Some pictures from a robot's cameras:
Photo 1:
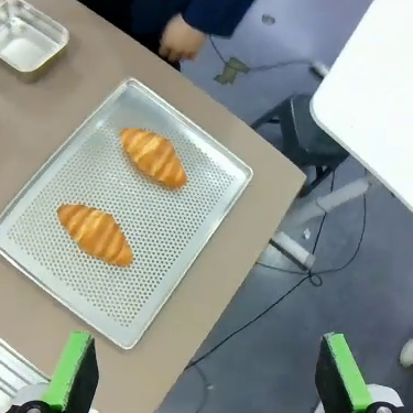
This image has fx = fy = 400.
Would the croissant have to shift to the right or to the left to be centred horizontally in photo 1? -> Right.
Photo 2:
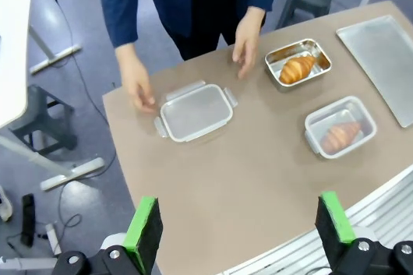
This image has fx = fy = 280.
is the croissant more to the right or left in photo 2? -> Right.
